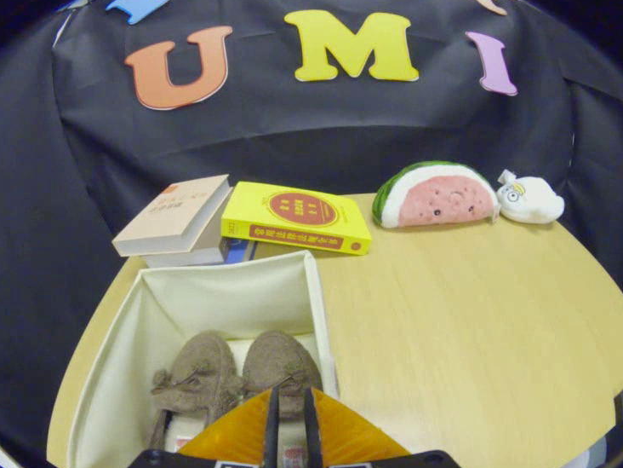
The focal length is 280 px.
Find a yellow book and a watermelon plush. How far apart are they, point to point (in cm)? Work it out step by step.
Yellow book: pixel (296, 216), depth ≈ 48.2 cm
Watermelon plush: pixel (437, 196), depth ≈ 48.8 cm
Gap in the image plane ≈ 28.8 cm
Depth gap = 48.8 − 48.2 = 0.6 cm
Total distance = √(gap in the image plane² + depth gap²) = √(28.8² + 0.6²) = 28.8 cm
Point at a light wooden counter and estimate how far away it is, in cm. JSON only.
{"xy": [476, 318], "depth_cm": 35.6}
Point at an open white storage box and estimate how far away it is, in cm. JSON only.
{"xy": [118, 370], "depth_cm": 21.0}
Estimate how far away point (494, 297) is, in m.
0.38
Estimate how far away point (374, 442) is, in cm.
8.4
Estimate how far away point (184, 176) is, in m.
0.74
